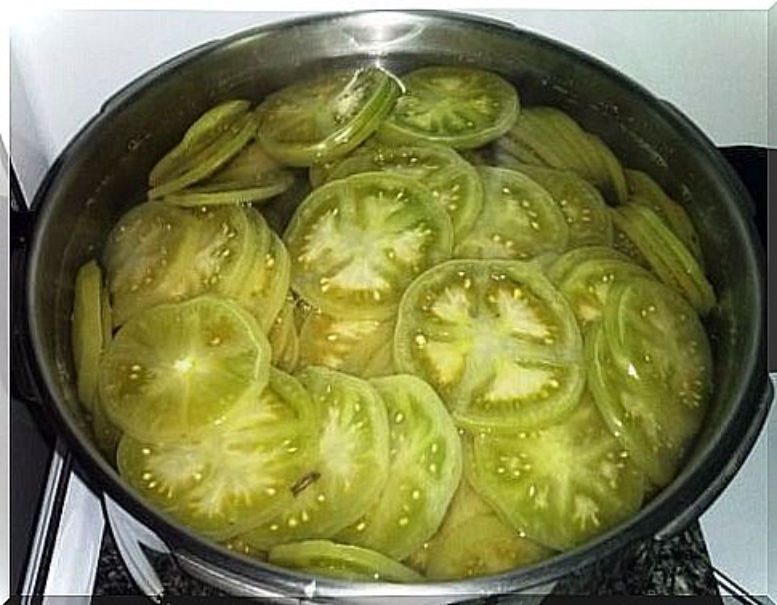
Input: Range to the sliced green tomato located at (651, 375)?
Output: 0.776 meters
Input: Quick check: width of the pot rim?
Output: 0.247 meters
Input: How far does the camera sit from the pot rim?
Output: 0.699 meters
